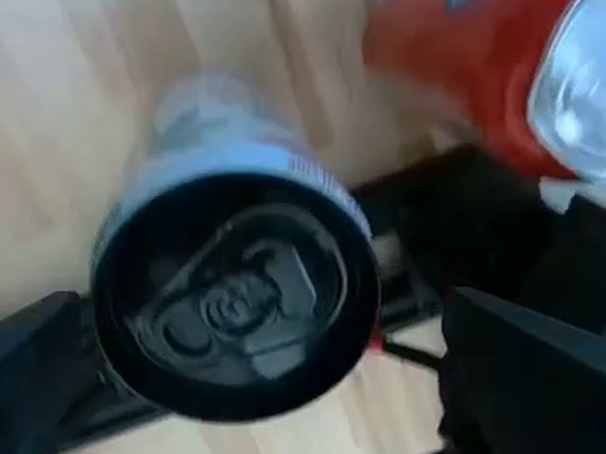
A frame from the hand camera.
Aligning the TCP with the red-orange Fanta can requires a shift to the right.
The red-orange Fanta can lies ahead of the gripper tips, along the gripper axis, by 3.2 centimeters.
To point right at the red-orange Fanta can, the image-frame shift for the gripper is up.
